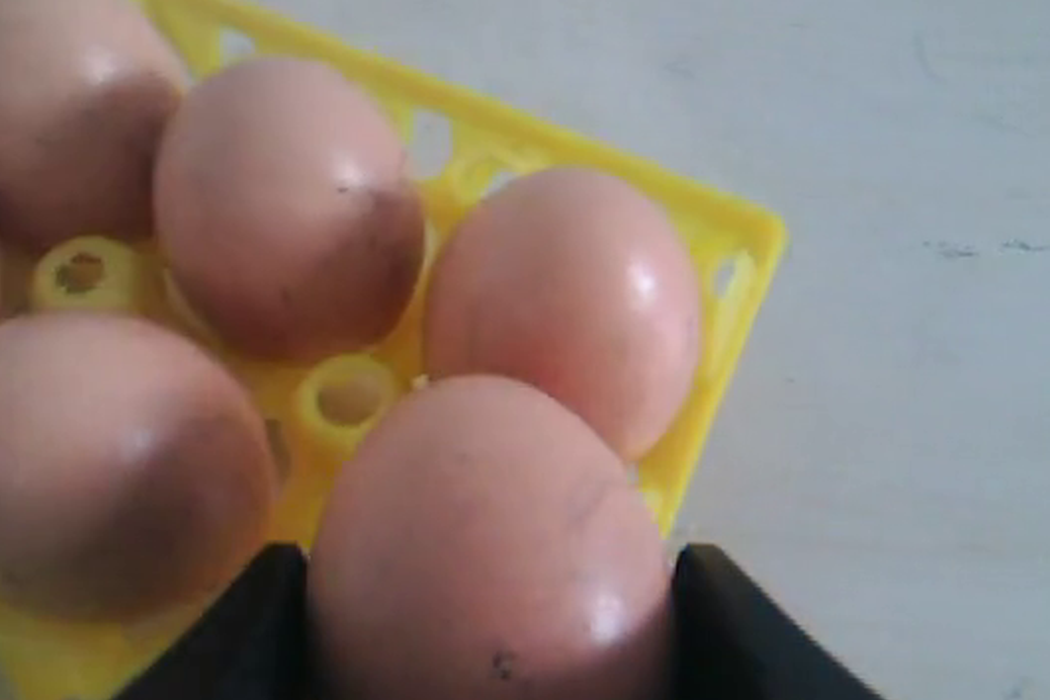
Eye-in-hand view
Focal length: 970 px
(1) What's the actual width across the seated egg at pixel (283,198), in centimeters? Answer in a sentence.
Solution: In reality, the seated egg at pixel (283,198) is 3.9 centimeters wide.
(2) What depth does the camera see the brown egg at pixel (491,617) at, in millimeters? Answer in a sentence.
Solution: In this image, the depth of the brown egg at pixel (491,617) is roughly 88 millimeters.
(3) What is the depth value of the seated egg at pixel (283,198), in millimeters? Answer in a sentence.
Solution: Looking through the camera, the seated egg at pixel (283,198) is about 136 millimeters away.
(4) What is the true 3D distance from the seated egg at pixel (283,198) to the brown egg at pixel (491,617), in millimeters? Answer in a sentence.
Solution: The distance separating the seated egg at pixel (283,198) and the brown egg at pixel (491,617) is roughly 72 millimeters.
